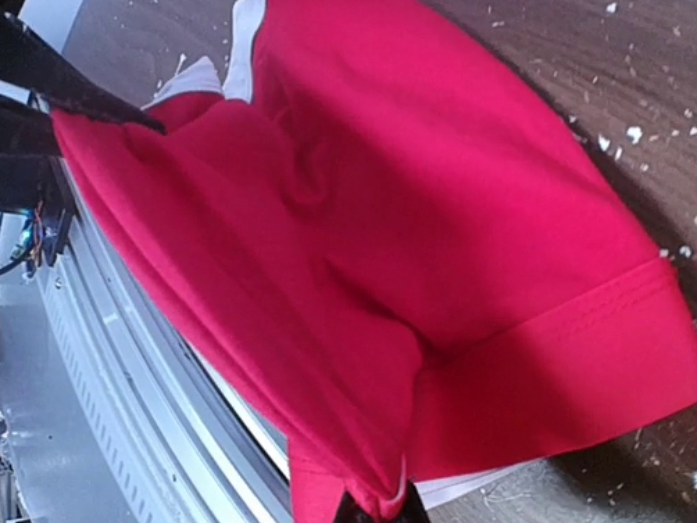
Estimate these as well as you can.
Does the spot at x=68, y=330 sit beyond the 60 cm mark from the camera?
No.
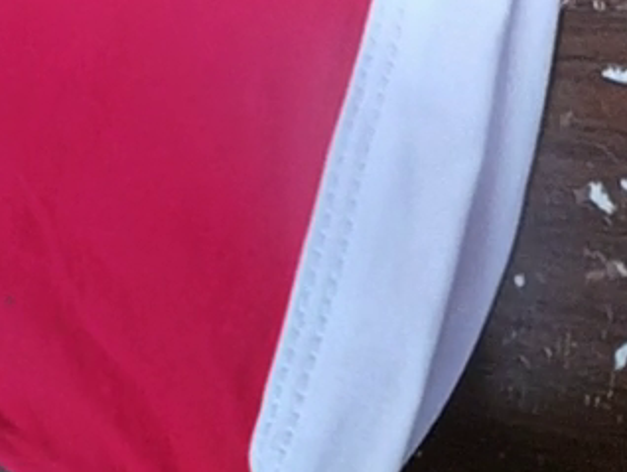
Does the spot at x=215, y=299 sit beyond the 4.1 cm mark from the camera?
Yes.
